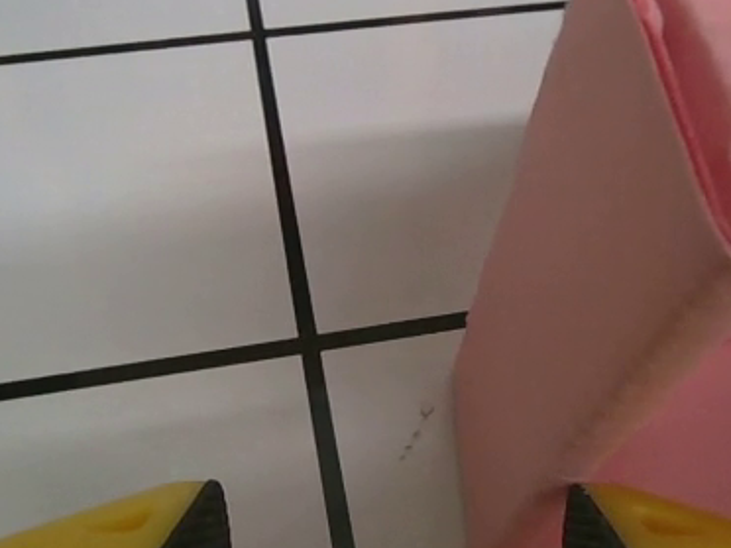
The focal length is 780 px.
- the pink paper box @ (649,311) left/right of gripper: Right.
